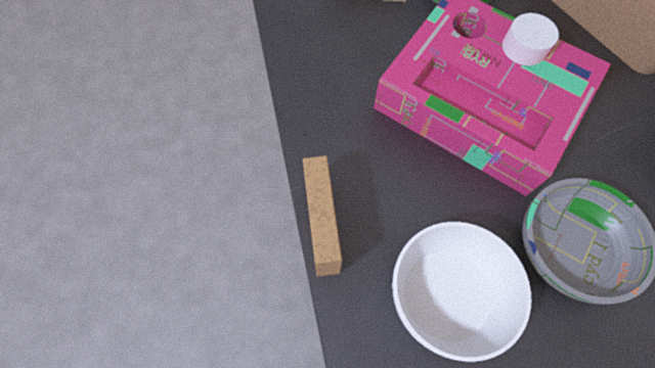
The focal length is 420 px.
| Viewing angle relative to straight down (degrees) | 22 degrees |
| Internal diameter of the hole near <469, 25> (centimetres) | 3.0 cm |
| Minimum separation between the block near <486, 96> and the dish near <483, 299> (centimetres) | 6.4 cm |
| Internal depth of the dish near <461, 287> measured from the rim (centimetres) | 3.7 cm |
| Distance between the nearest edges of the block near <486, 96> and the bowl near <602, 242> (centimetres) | 0.4 cm |
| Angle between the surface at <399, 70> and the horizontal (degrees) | 0 degrees |
